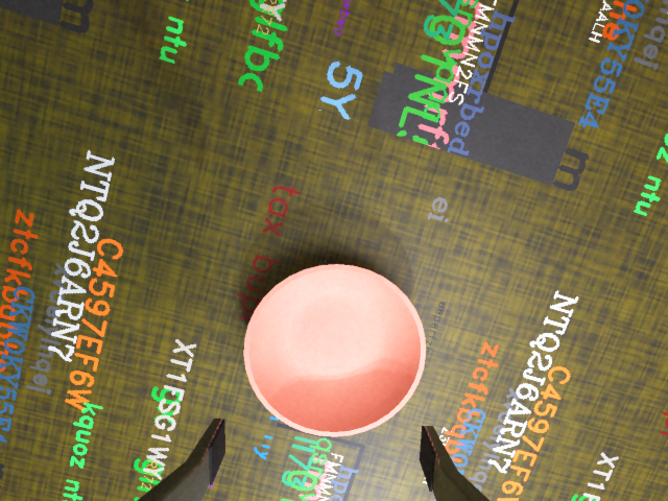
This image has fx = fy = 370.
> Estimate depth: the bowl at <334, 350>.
It's about 235 mm away.
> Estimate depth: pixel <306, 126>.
It's about 217 mm away.
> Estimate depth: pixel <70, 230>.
It's about 222 mm away.
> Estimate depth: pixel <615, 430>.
It's about 255 mm away.
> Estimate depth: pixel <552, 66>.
It's about 216 mm away.
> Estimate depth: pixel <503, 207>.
It's about 228 mm away.
